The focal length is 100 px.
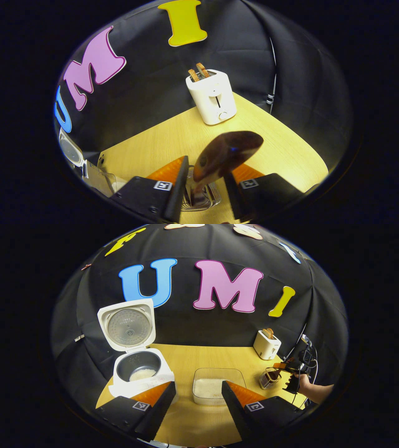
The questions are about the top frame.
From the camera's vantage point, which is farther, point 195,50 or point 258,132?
point 195,50

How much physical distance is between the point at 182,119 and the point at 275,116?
1.777 feet

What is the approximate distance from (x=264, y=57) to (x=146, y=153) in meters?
0.71

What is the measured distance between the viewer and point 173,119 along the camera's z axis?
46.2 centimetres

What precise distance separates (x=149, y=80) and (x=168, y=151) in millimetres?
306

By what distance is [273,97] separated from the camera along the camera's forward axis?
449 mm

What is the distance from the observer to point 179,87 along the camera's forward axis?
1.311 feet

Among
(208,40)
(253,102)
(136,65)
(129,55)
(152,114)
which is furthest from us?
(253,102)

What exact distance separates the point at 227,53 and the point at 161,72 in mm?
287

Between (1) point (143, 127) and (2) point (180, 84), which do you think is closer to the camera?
(2) point (180, 84)

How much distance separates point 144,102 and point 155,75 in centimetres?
13.7

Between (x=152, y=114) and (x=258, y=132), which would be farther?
(x=152, y=114)

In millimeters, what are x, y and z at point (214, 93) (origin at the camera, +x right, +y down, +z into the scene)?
(38, -64, 260)

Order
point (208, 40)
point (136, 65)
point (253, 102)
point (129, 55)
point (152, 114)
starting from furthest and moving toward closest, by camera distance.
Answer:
point (253, 102) → point (152, 114) → point (208, 40) → point (136, 65) → point (129, 55)

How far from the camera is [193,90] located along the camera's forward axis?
26.5cm

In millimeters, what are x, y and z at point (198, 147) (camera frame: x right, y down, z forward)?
(-4, 114, 289)

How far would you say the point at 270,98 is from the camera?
0.47m

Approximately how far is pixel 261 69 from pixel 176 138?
20.38 inches

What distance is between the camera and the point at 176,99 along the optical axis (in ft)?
1.40

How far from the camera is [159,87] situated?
362mm

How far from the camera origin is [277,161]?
0.511ft

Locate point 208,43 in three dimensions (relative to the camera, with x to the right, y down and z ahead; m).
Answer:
(0.036, -0.332, 0.310)

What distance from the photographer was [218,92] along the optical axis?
0.26 metres
